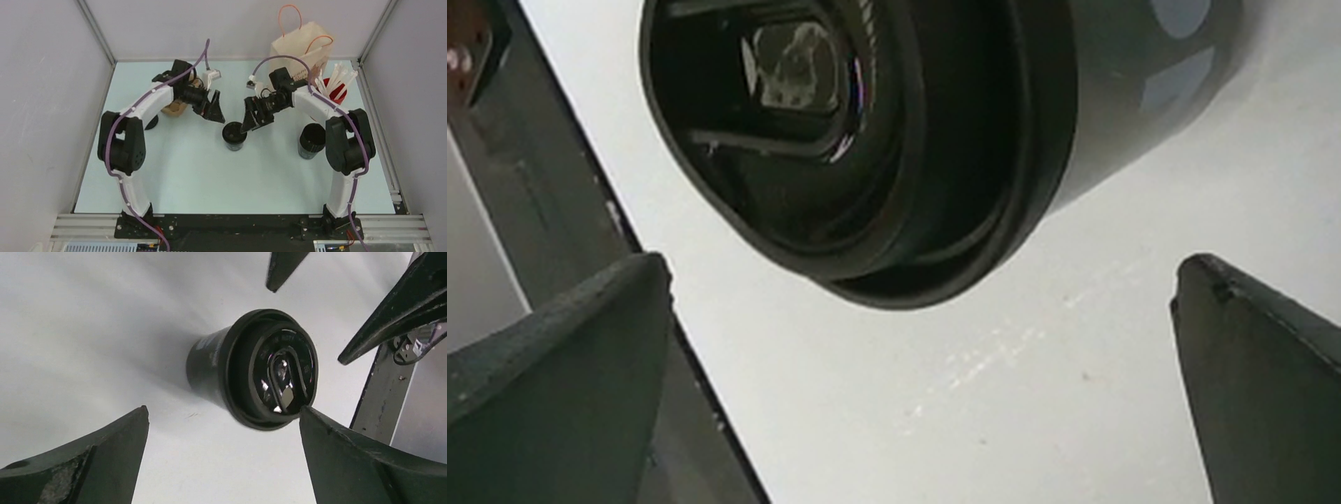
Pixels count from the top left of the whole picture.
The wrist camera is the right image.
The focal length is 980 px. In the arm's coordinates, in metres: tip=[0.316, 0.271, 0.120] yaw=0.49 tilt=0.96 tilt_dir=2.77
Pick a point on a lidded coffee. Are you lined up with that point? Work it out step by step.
Lidded coffee: pixel (944, 41)
Where the gripper would land if lowered vertically: (990, 247)
Offset right in the image ≈ 0.001 m
Offset up in the image ≈ 0.034 m
Image right, in the arm's axes = (cos(yaw), sin(yaw)) = (cos(0.49), sin(0.49)) = (0.882, 0.471)
Image up, in the arm's axes = (-sin(yaw), cos(yaw)) = (-0.471, 0.882)
Move = offset right × image right + offset up × image up = 0.001 × (0.882, 0.471) + 0.034 × (-0.471, 0.882) = (-0.015, 0.030) m
Goal = tip + move = (0.316, 0.271) + (-0.015, 0.030) = (0.301, 0.301) m
Distance to move = √((-0.015)² + 0.030²) = 0.034 m
Lined up (within 0.02 m)? 0.034 ≥ 0.02, so no
